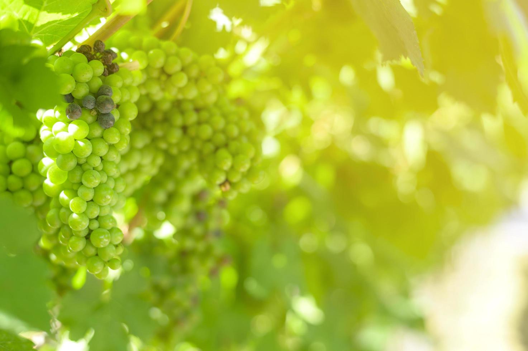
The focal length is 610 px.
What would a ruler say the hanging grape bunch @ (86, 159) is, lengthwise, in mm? 155mm
